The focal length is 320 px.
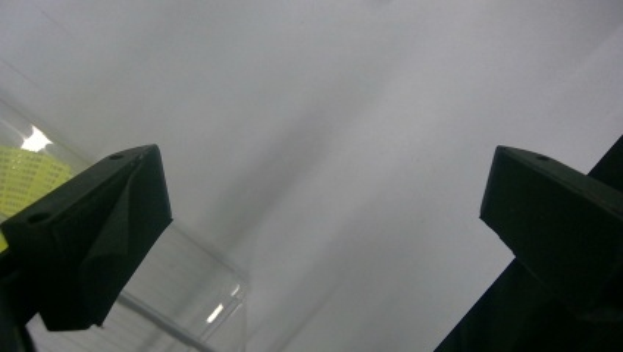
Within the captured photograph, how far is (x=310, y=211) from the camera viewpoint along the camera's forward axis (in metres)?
0.185

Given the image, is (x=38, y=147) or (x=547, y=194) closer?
(x=547, y=194)

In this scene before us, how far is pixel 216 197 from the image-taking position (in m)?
0.174

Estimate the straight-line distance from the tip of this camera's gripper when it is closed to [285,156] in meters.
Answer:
0.073

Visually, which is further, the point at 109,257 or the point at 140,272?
the point at 140,272

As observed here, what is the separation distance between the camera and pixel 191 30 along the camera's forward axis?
161 millimetres

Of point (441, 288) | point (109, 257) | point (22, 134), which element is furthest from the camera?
point (441, 288)

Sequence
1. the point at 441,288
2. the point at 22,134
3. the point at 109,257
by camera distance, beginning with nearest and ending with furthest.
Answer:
the point at 109,257 < the point at 22,134 < the point at 441,288

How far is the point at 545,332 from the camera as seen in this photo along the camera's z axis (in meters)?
0.262

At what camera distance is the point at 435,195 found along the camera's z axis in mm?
198

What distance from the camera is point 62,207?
5.5 cm

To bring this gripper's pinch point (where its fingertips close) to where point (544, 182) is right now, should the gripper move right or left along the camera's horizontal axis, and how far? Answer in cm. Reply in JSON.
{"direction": "right", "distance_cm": 4.7}

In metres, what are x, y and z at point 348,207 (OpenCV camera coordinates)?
(0.022, 0.018, 0.189)

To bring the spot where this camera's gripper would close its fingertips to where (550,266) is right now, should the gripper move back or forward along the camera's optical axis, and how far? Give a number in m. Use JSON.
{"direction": "back", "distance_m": 0.042}

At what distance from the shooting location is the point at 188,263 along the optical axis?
0.176 metres

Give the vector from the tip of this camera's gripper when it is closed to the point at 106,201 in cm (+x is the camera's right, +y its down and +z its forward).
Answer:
(-4.6, 1.0, -4.4)

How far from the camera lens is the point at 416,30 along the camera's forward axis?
0.182 meters

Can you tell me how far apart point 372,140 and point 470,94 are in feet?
0.224

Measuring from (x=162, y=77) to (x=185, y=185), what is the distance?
57mm

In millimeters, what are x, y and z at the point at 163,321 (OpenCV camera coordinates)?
(-83, 82, 178)

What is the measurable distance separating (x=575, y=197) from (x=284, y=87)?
0.140 metres

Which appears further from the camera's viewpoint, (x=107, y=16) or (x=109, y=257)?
(x=107, y=16)

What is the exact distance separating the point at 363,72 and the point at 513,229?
0.127 meters

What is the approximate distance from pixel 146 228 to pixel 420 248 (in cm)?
16.8

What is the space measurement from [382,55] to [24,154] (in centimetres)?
19.2

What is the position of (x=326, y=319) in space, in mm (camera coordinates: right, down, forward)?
(9, 88, 196)

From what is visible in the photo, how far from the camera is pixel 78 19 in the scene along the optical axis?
15.2 centimetres
